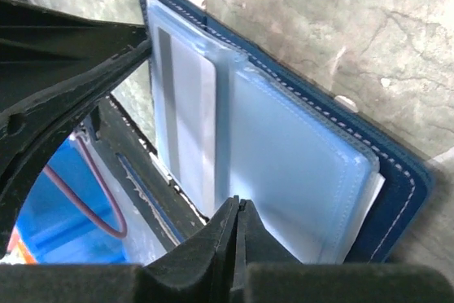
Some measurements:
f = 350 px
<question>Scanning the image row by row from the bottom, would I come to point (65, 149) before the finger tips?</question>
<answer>no</answer>
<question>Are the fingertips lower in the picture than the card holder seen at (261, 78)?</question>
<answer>yes</answer>
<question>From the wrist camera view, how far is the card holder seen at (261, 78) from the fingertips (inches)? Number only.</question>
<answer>2.2</answer>
